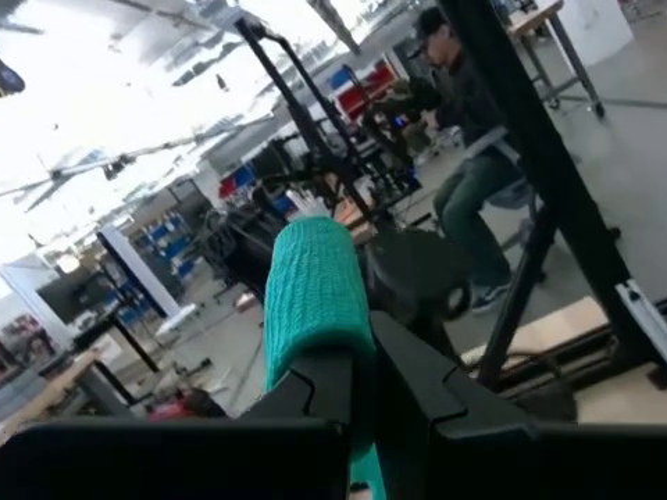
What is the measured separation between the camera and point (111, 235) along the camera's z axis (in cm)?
348.7

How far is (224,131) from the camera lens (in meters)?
4.97

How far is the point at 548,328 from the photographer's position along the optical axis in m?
0.67

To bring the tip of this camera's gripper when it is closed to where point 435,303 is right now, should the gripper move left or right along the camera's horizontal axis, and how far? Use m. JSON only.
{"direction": "right", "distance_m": 0.063}

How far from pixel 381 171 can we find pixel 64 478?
238.1 centimetres

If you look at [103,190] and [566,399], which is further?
[103,190]

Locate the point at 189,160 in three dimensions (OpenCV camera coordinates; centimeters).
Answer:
(-157.5, -98.0, 487.6)

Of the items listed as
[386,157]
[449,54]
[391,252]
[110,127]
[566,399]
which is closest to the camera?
[391,252]

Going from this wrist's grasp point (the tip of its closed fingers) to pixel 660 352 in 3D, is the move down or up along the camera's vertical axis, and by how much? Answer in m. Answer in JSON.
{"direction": "down", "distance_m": 0.088}

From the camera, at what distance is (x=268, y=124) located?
505.0 centimetres

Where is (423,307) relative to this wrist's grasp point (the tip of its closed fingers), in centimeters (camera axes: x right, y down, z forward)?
(5.4, 1.9, 19.9)

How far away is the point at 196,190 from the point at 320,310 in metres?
5.06

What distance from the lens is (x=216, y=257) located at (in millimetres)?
595

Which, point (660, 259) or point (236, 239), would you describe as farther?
point (660, 259)

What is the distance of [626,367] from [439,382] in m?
0.59

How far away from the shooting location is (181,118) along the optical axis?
484.6 cm

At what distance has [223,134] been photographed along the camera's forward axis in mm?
4964

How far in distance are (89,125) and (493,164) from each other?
13.602ft

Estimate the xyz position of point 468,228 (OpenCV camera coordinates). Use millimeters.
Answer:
(659, -105, 2217)

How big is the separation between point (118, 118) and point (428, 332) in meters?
5.09

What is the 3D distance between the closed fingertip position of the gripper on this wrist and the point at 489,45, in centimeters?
41.5

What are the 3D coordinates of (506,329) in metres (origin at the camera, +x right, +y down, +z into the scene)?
(0.206, 0.095, 0.541)

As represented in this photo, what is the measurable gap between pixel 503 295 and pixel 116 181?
3997mm

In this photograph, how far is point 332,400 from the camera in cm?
6.3

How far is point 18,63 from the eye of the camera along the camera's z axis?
3.39m

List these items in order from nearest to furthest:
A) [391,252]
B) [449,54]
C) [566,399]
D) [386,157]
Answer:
1. [391,252]
2. [566,399]
3. [449,54]
4. [386,157]

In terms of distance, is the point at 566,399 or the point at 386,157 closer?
the point at 566,399
